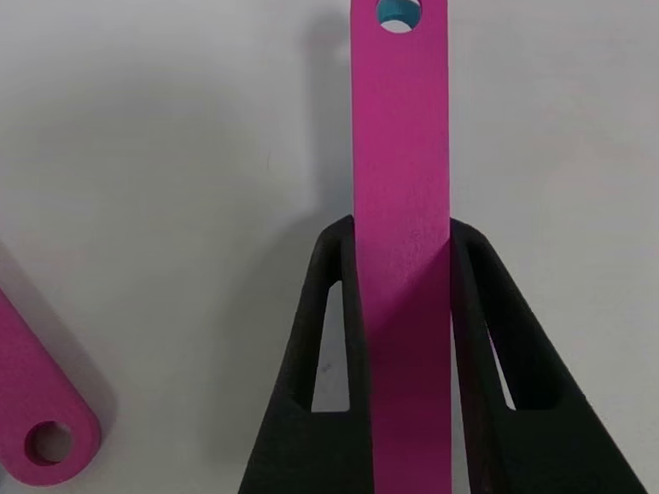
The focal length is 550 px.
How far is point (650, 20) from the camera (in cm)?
17.0
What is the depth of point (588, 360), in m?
0.146
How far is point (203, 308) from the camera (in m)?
0.129
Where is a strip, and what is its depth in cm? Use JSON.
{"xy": [401, 129], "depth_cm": 11.0}
